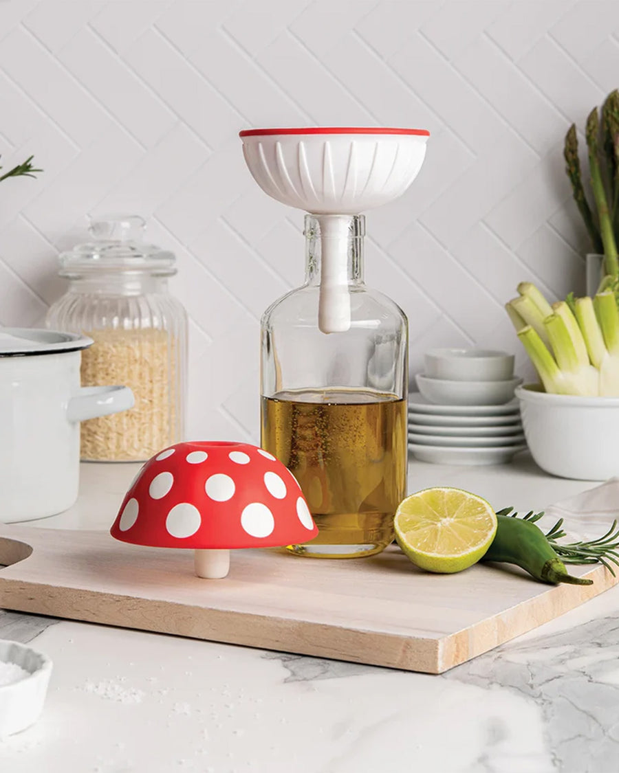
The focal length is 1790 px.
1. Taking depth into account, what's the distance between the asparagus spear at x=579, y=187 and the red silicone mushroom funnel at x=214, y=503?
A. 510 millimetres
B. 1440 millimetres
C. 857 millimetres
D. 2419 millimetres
A.
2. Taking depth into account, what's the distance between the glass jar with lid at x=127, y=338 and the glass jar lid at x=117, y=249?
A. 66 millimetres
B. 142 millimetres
A.
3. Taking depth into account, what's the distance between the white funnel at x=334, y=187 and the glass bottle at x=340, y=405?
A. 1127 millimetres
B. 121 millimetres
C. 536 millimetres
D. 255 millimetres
B.
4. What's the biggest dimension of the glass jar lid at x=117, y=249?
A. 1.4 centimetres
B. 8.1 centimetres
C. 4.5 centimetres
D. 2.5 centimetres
B.
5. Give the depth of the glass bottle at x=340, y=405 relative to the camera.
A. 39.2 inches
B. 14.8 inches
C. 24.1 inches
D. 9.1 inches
A.
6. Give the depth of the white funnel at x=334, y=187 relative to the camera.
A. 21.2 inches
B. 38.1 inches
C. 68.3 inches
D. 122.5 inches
B.
